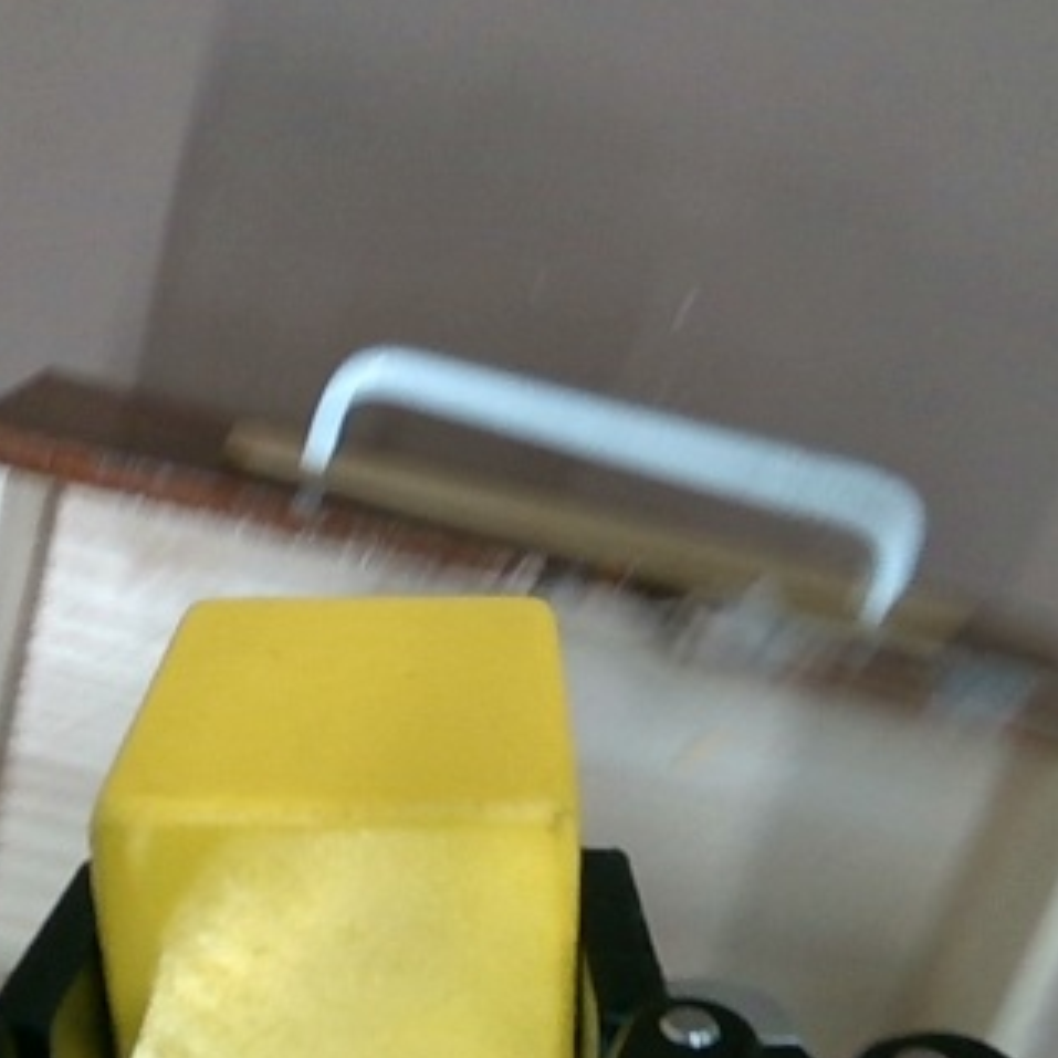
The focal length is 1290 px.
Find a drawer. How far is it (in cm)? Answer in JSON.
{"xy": [691, 787], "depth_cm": 41.8}
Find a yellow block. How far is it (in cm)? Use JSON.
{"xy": [336, 920], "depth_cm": 13.4}
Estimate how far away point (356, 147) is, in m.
0.462
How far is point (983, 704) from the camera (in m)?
0.328
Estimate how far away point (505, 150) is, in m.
0.462
